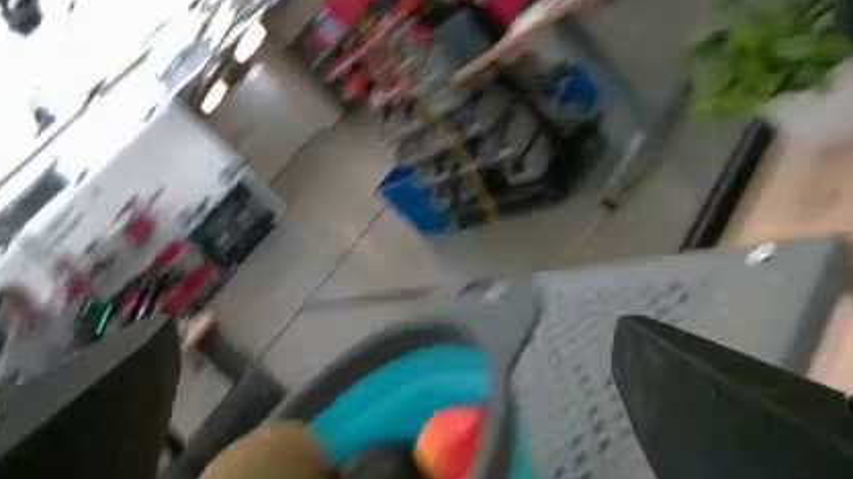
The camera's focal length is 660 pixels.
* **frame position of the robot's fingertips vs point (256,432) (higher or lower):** higher
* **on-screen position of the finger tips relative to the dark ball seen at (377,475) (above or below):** above
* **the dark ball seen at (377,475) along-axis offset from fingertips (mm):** 132
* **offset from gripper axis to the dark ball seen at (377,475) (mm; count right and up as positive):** [5, -135]
